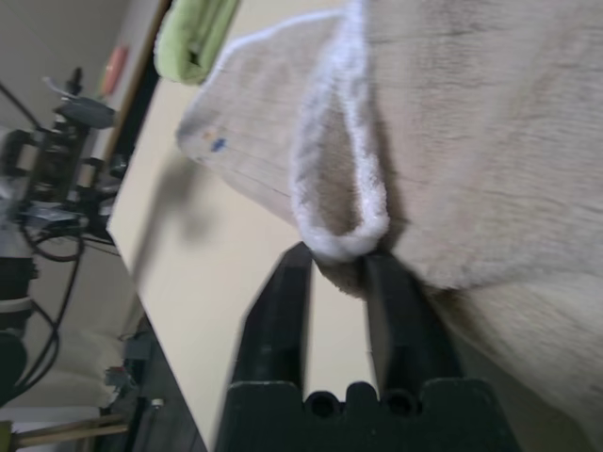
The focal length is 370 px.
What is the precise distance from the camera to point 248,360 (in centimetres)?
7.6

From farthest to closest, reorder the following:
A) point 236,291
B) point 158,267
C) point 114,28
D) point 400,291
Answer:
point 114,28 → point 158,267 → point 236,291 → point 400,291

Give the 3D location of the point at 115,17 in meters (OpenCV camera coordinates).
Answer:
(-1.010, -1.161, 2.019)

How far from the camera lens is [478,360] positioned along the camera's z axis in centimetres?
11.3

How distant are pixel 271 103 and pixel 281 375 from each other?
19.5cm

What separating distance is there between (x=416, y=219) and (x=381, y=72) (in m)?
0.07

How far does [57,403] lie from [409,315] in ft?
9.00

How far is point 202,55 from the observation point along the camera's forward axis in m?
0.41

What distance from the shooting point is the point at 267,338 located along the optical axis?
0.08 meters

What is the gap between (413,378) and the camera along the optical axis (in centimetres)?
7.6

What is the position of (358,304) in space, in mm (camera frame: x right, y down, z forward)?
(27, 35, 168)

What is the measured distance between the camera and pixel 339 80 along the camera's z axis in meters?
0.17

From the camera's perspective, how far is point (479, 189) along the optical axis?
11.8 cm

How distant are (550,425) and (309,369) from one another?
0.10m

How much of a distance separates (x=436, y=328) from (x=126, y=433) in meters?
2.66

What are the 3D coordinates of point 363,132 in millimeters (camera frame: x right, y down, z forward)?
(27, -40, 155)

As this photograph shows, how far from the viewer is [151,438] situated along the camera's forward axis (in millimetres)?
2049

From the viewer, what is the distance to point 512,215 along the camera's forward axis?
109 mm

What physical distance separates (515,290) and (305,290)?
62 mm

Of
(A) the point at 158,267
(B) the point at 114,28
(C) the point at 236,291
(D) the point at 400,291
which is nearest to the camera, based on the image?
(D) the point at 400,291

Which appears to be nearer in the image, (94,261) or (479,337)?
(479,337)

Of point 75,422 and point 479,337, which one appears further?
point 75,422

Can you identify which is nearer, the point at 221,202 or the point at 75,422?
the point at 221,202
